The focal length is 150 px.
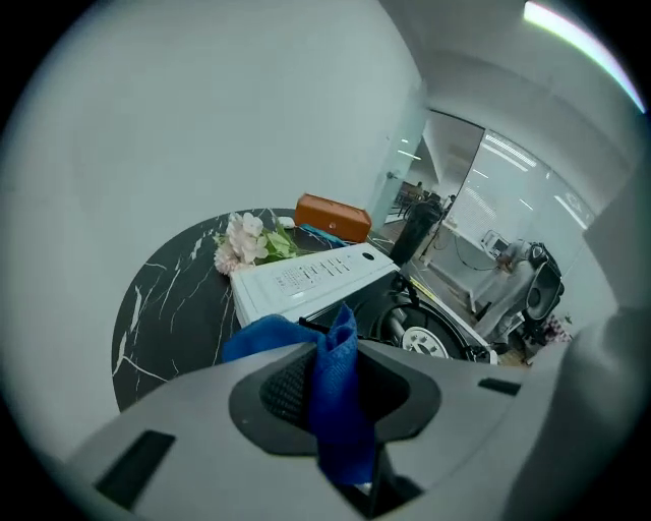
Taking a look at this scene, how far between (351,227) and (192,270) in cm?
43.1

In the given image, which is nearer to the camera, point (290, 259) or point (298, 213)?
point (290, 259)

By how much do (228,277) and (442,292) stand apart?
0.55 meters

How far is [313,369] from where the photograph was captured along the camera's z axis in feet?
0.29

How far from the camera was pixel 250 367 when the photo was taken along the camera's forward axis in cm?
6.4

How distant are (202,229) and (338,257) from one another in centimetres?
36.3

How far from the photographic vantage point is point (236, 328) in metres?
0.18

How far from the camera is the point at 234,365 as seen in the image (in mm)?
63

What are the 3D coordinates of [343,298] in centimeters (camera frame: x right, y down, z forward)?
(1.9, 4.1, 17.1)

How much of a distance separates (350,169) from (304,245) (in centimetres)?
116.3

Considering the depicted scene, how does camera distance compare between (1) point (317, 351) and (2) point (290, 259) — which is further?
(2) point (290, 259)

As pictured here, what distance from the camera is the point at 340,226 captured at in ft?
1.57

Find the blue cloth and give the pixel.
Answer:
[342,335]

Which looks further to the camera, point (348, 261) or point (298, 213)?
point (298, 213)

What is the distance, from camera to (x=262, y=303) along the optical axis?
0.14 meters

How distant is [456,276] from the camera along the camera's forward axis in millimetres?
1837

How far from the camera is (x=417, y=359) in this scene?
0.216 feet

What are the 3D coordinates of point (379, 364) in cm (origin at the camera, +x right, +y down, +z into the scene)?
(2.8, 5.5, 7.1)
